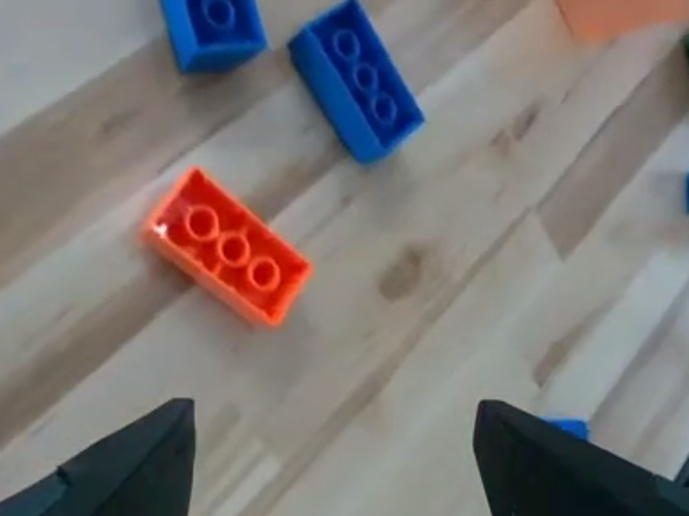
The blue block located at x=339, y=54 lies, in relation to the orange block located at x=204, y=230, on the right side of it in the image.
best vertical move in the frame to get away from the orange block located at x=204, y=230: down
